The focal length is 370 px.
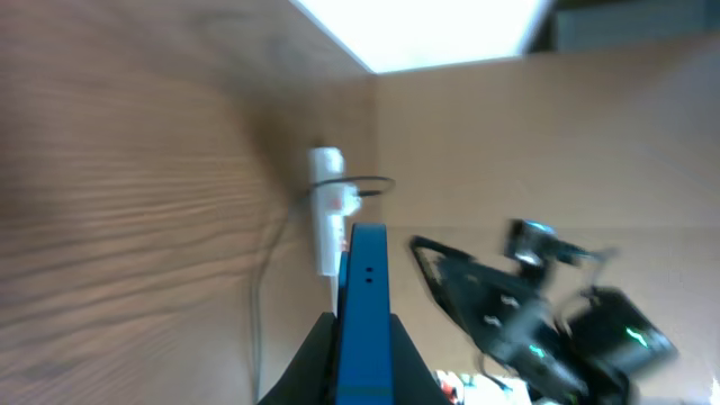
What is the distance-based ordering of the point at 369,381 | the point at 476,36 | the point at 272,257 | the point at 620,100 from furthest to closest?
the point at 620,100 → the point at 476,36 → the point at 272,257 → the point at 369,381

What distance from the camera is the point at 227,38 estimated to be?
370mm

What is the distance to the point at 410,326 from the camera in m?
0.98

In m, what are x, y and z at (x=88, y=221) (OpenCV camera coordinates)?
(-0.174, 0.012, 0.229)

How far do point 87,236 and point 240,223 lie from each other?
16.4cm

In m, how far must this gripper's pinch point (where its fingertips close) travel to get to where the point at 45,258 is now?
0.21

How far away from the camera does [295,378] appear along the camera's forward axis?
0.202 feet

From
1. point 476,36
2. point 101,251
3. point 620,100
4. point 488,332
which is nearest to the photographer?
point 101,251

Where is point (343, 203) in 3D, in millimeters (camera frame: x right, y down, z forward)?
(-29, 0, 553)

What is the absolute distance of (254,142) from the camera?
0.42 meters

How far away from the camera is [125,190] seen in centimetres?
25.5

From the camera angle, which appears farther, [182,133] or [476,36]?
[476,36]

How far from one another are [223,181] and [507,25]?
0.59 metres

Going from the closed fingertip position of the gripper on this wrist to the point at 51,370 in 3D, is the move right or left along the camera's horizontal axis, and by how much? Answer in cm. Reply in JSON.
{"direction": "left", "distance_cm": 17.7}

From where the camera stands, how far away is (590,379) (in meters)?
0.33

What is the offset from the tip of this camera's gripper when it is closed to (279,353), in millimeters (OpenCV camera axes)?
(-105, 158, 366)

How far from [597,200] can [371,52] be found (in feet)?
1.99

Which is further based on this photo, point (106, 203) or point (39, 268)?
point (106, 203)

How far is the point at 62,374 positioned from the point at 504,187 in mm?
863

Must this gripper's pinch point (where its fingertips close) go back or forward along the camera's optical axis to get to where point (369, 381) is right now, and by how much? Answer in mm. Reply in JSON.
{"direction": "back", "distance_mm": 31}

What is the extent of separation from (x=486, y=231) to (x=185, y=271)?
2.492 feet

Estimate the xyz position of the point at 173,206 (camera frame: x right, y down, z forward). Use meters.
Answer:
(-0.155, 0.003, 0.298)

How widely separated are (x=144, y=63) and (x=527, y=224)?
0.36 metres

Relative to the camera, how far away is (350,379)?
0.06m

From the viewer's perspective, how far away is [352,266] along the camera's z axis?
0.09 m

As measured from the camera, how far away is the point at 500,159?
0.88 m

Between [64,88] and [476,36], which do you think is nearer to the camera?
[64,88]
